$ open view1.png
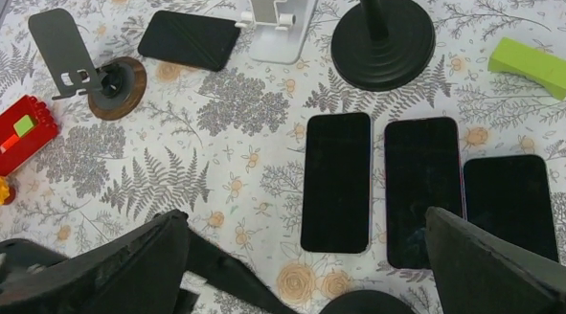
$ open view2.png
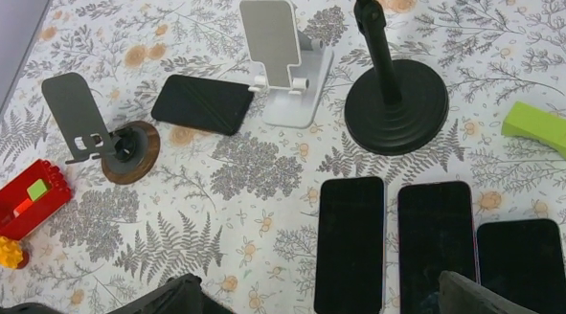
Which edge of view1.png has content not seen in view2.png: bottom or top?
bottom
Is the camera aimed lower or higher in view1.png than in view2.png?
lower
